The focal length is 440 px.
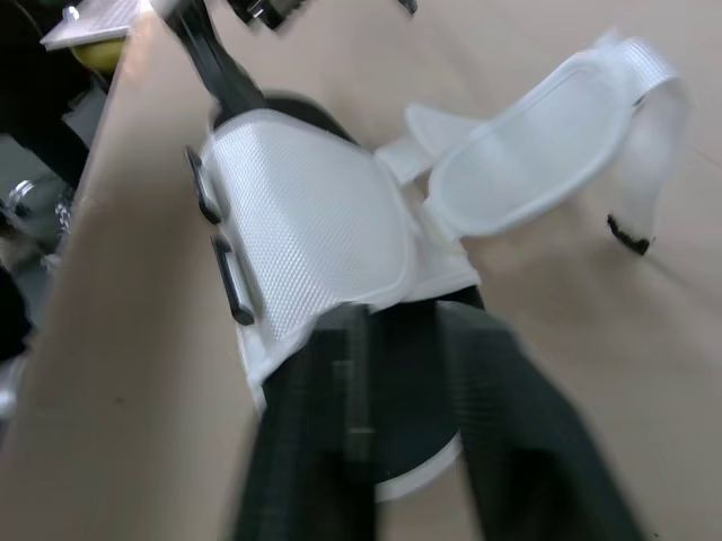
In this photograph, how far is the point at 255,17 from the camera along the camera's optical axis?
21.2 centimetres

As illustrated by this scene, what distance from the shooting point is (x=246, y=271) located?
137 mm

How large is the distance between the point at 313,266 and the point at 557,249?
131 millimetres

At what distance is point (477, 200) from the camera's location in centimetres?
16.9

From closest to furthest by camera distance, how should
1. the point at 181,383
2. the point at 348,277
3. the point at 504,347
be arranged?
the point at 504,347 → the point at 348,277 → the point at 181,383

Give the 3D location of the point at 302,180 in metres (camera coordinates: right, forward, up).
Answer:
(-0.020, 0.150, 0.030)

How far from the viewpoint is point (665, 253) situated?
0.198 metres

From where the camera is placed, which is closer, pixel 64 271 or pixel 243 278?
pixel 243 278

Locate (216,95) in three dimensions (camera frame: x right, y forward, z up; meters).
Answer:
(-0.062, 0.184, 0.074)

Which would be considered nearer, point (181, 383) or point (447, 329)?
point (447, 329)

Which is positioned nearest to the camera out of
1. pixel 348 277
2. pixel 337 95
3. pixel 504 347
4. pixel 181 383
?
pixel 504 347

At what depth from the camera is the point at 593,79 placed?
145 mm

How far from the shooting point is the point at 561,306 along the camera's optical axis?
18.5 centimetres

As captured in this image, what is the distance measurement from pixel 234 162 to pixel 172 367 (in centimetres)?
9.2

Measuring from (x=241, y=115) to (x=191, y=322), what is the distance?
96mm

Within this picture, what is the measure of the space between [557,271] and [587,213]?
0.044 metres

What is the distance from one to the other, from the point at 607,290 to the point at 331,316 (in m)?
0.147

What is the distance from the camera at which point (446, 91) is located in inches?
11.44

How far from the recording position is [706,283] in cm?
18.5

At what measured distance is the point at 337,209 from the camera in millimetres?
146

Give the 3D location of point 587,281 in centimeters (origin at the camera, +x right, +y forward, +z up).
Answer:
(9.8, 19.2, -0.5)

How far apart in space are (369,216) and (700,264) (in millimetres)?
153
